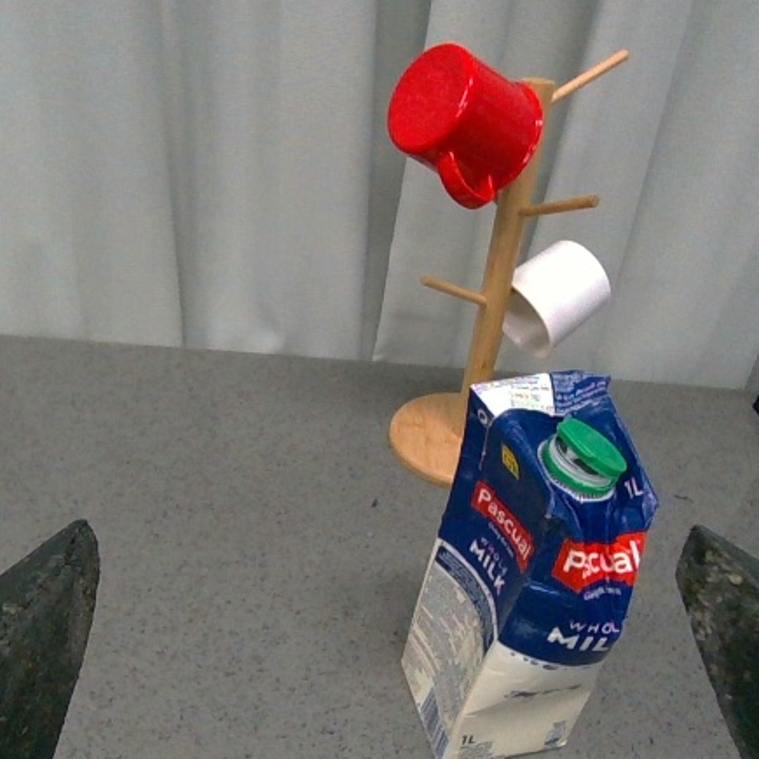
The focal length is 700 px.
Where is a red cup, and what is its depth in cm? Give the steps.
Pixel: (463, 123)
Endpoints: (408, 65), (522, 171)
Size in the image = √((522 - 408)² + (171 - 65)²) = 156 px
Physical size ≈ 9.4 cm
Distance from the camera = focal length × physical size / size in the image = 700 × 9.4 / 156 = 42.2 cm
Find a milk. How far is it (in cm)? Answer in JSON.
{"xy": [538, 569], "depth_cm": 27.3}
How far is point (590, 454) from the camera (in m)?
0.26
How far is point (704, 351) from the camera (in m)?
0.70
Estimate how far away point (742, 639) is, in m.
0.09
